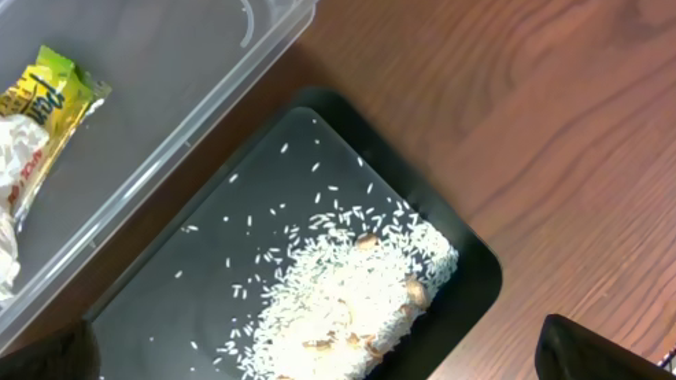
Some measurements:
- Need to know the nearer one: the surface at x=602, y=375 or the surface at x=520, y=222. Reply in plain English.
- From the camera's viewpoint, the closer of the surface at x=602, y=375 and the surface at x=520, y=222 is the surface at x=602, y=375.
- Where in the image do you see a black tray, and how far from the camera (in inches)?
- x=189, y=294, 11.0 inches
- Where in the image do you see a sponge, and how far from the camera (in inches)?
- I don't see any sponge in this image.
